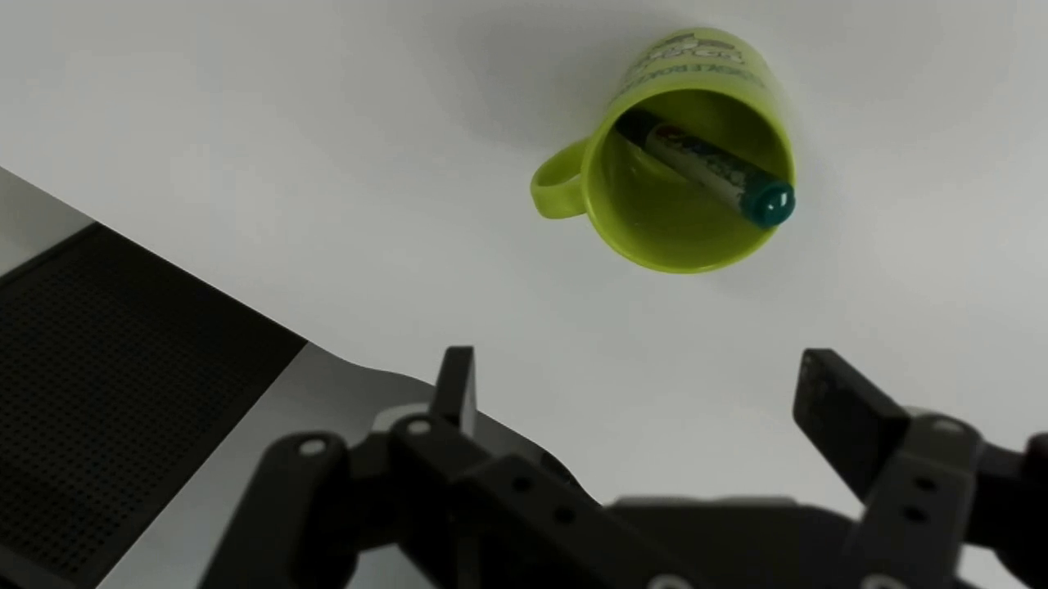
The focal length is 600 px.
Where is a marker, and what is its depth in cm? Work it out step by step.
Position in the image: (747, 189)
Edge pixels: (696, 183), (715, 145)
Size in pixels = √((715 − 696)² + (183 − 145)²) = 42 px
Physical size ≈ 1.7 cm
Distance from the camera = focal length × physical size ÷ size in pixels = 600 × 1.7 ÷ 42 = 24.3 cm
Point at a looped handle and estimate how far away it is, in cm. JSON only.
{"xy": [558, 186], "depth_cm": 28.0}
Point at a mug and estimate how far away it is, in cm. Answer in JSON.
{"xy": [700, 80], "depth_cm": 22.3}
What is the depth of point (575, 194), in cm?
27.6
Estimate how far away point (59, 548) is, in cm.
64.6
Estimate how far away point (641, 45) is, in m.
0.31
